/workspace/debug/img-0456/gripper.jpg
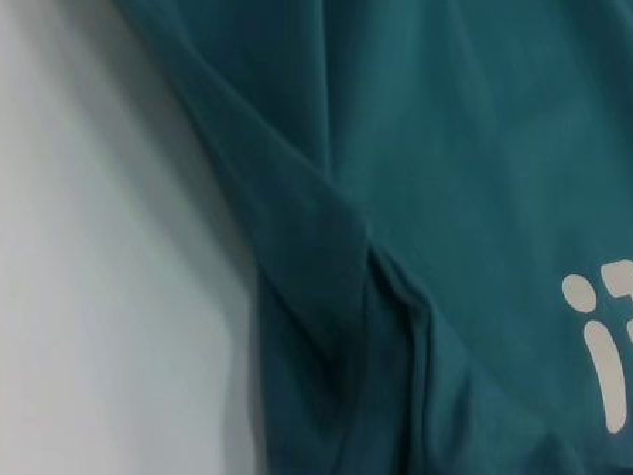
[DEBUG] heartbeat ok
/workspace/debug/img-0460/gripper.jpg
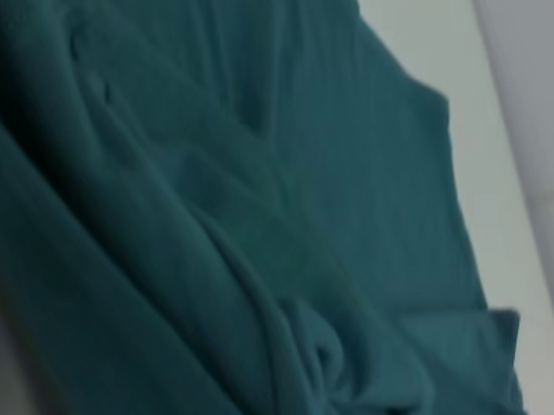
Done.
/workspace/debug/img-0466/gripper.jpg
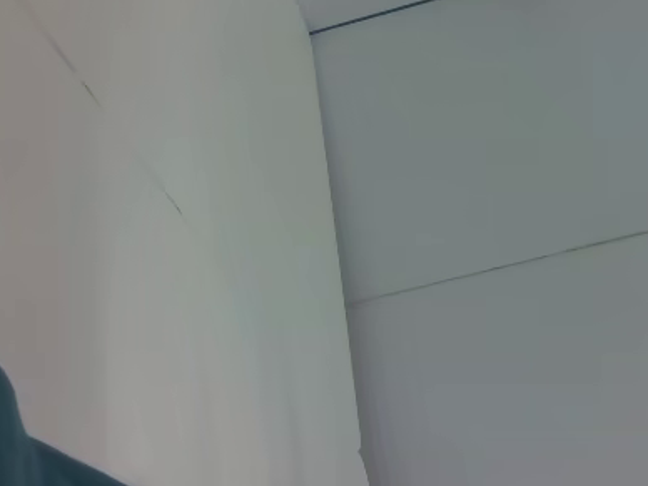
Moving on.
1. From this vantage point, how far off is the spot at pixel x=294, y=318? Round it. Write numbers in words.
Eighty-five centimetres
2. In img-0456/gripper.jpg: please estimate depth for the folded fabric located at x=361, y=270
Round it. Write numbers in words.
Twenty centimetres
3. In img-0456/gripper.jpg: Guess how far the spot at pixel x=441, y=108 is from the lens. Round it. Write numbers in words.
Twenty-seven centimetres
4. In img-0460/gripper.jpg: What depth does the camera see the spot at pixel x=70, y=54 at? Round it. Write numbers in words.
Twenty-six centimetres
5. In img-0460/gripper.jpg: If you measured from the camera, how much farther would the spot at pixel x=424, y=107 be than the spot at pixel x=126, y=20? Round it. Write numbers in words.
Thirty-five centimetres
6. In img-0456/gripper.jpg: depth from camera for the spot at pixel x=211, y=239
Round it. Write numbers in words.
Twenty-one centimetres
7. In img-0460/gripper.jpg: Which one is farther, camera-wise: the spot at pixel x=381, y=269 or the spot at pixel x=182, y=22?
The spot at pixel x=381, y=269
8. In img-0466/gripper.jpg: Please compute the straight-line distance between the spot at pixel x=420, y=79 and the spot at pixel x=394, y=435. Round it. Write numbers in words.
Forty-four centimetres
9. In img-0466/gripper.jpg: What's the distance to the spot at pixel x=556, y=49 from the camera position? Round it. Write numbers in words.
One hundred nineteen centimetres
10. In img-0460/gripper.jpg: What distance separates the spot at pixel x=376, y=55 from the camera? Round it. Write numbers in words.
Sixty centimetres
